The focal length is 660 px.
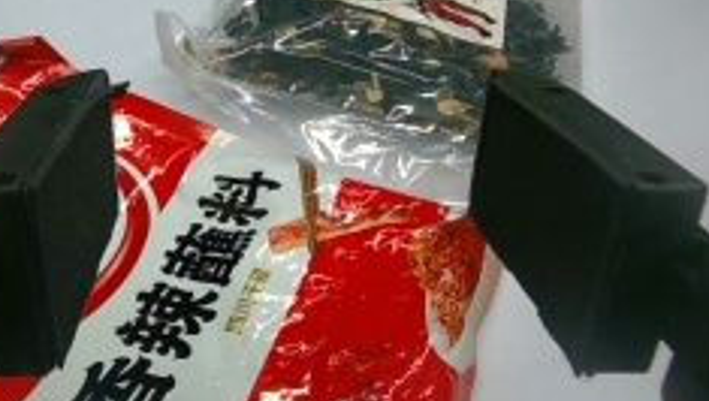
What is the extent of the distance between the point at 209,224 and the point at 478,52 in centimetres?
14.3

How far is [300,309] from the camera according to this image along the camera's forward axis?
200 millimetres

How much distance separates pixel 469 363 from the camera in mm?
200

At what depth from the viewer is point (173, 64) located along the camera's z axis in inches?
10.25

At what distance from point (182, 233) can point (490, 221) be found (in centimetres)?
13.9

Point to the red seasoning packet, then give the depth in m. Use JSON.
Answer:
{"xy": [251, 342], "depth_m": 0.189}

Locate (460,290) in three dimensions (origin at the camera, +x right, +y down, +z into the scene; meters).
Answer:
(0.031, 0.027, 0.209)

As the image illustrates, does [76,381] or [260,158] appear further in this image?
[260,158]

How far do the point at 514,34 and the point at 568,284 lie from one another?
240 millimetres

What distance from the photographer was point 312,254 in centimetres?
21.7

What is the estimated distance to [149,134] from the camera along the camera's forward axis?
25.1cm

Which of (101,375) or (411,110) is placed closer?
(101,375)

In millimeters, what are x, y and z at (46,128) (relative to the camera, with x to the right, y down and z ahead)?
(-41, -10, 83)

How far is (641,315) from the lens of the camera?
0.088 meters

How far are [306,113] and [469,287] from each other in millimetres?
96

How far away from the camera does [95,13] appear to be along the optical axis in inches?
12.52

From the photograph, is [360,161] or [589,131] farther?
[360,161]

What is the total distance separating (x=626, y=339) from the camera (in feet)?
0.292
